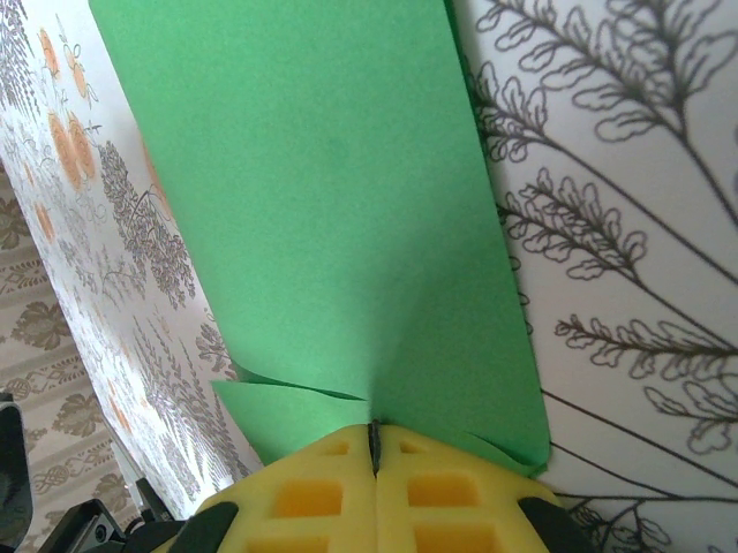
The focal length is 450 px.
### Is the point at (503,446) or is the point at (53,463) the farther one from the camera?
The point at (53,463)

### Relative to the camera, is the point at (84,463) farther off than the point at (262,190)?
Yes

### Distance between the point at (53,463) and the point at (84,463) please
39 mm

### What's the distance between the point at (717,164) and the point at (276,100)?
67 mm

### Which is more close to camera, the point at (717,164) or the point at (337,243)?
The point at (717,164)

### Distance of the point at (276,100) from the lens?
80 mm

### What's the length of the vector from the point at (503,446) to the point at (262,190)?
67 mm

